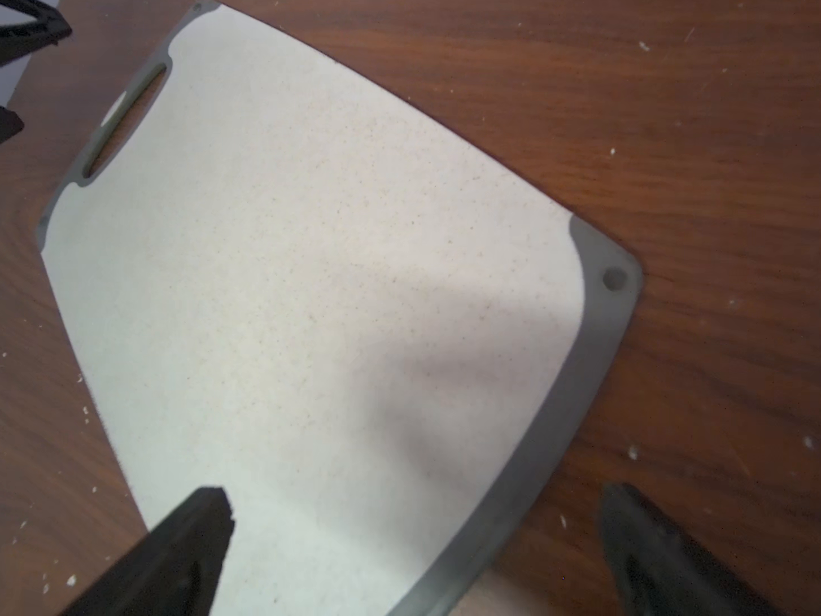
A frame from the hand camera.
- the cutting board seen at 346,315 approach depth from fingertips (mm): 76
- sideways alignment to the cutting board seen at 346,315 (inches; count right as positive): -1.0
